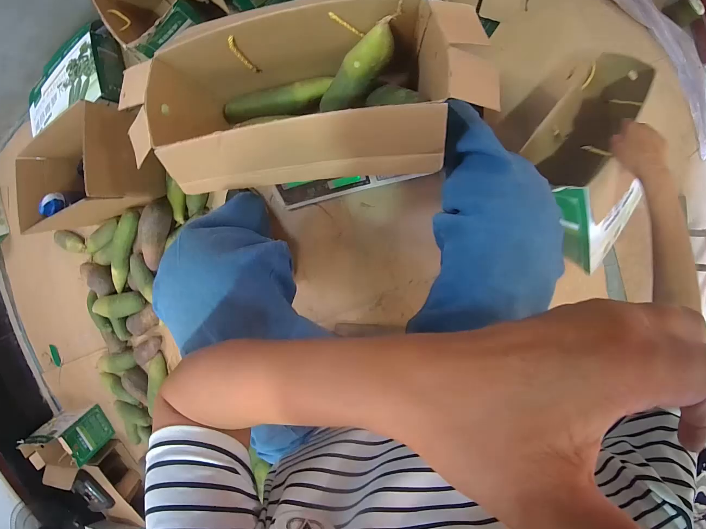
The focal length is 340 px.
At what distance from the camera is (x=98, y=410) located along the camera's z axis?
890 mm

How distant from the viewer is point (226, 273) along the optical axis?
27.0 centimetres

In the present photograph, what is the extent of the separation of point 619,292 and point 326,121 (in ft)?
2.722

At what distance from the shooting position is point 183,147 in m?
0.342

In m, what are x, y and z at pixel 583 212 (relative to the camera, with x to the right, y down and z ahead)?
(0.341, -0.075, 0.405)

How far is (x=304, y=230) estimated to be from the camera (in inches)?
28.02

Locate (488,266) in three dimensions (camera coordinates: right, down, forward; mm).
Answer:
(112, 2, 261)

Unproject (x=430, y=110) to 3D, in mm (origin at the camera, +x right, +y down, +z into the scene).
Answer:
(81, -160, 314)

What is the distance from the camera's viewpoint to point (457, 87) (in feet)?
1.012

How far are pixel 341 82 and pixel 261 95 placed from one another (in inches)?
6.82

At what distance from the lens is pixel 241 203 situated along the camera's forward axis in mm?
476

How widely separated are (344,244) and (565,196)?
0.457 m

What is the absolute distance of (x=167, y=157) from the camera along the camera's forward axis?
352 millimetres

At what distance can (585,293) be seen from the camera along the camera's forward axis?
2.234 feet

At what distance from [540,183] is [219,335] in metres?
0.319

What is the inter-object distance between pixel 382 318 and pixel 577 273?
0.484 metres

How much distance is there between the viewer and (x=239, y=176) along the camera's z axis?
1.290 ft
